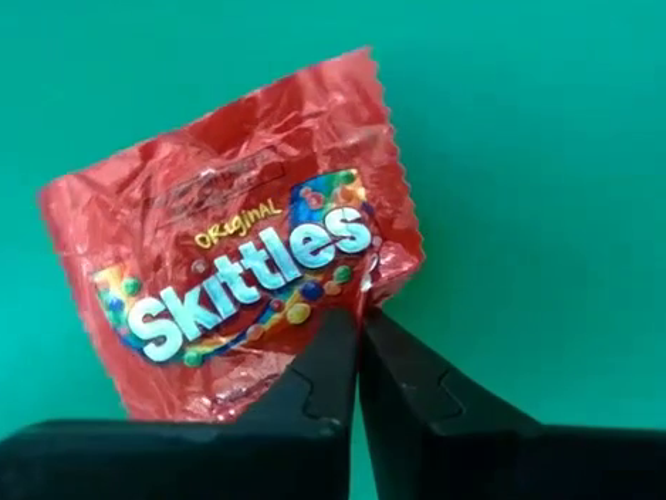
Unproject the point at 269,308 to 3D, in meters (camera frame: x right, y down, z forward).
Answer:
(-0.014, 0.013, 0.098)

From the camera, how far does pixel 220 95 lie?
0.120 m

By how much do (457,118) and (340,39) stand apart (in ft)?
0.120

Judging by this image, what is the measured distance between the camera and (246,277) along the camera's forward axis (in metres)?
0.097

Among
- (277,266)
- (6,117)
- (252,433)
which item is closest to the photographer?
(252,433)

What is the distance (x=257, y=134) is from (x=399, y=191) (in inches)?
1.30

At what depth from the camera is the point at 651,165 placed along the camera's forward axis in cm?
12.2

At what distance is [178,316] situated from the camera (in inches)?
3.81

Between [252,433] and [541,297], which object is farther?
[541,297]

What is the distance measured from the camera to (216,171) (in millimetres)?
98

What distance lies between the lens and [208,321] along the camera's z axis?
97 millimetres

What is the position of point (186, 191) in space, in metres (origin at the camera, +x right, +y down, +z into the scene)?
(-0.032, -0.013, 0.098)

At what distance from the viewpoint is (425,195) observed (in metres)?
0.123

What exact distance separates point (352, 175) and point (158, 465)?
0.074 metres

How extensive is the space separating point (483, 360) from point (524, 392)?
0.047 ft

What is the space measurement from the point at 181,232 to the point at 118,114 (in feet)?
0.157

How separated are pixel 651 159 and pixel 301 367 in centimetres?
10.6

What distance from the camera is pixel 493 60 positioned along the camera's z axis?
0.120 metres

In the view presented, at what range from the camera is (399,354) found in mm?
81

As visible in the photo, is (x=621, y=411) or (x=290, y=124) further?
(x=621, y=411)

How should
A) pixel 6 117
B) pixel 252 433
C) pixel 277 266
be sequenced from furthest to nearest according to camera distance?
pixel 6 117, pixel 277 266, pixel 252 433

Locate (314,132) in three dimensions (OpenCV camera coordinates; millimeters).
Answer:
(-4, -25, 99)
